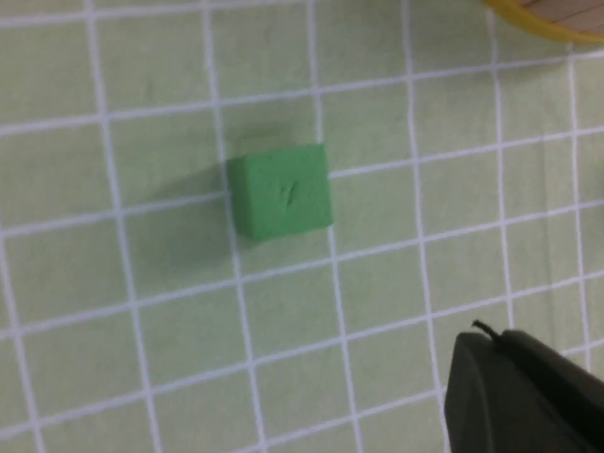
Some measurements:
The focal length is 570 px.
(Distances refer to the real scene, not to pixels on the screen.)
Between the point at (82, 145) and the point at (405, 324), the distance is 176 mm.
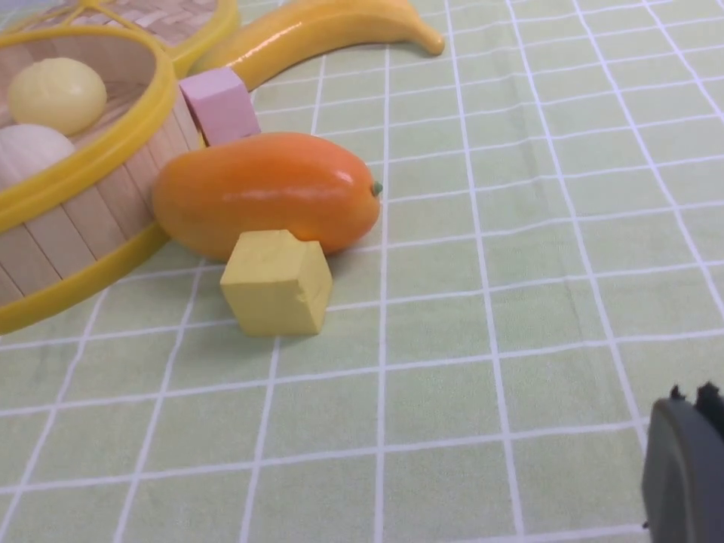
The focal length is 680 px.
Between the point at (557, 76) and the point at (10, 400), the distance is 344 mm.
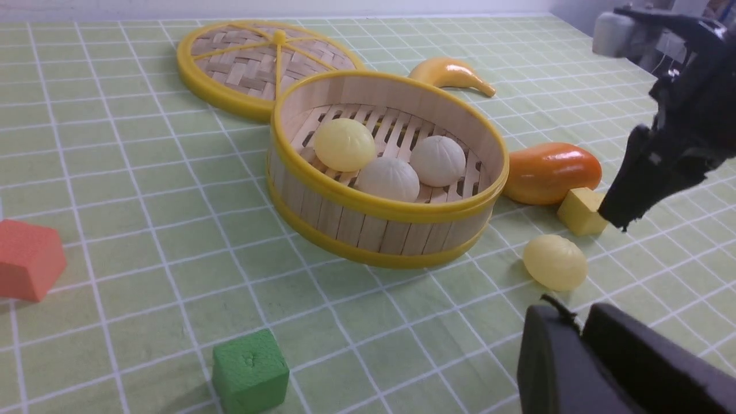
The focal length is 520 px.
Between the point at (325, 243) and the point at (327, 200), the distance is 41 mm.
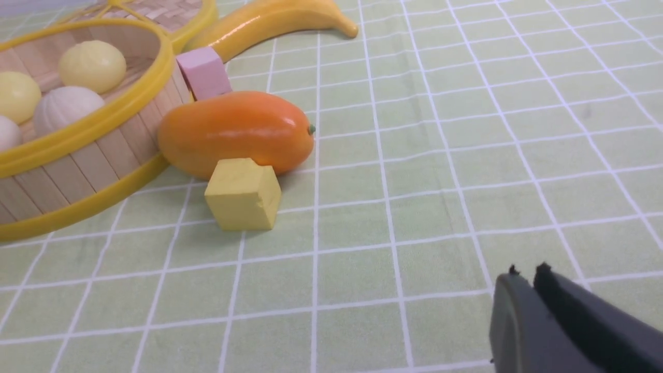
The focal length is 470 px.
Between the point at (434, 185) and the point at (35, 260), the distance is 280 mm.
